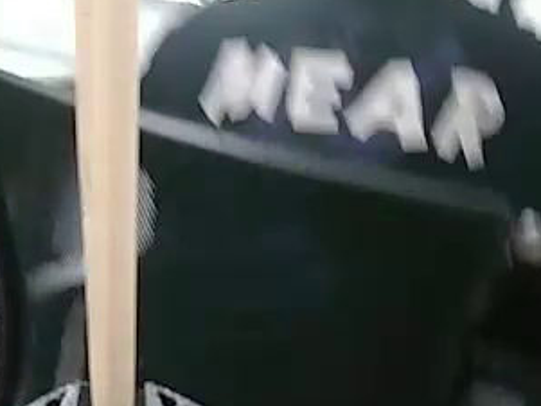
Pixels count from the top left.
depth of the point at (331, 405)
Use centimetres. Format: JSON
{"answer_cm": 66.1}

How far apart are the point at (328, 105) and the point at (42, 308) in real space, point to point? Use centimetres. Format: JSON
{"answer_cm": 31.0}

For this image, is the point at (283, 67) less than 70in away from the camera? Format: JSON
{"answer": true}

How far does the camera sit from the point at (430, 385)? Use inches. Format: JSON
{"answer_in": 25.1}

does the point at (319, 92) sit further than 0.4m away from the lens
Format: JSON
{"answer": true}

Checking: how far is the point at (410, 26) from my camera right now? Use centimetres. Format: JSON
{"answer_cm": 72.5}

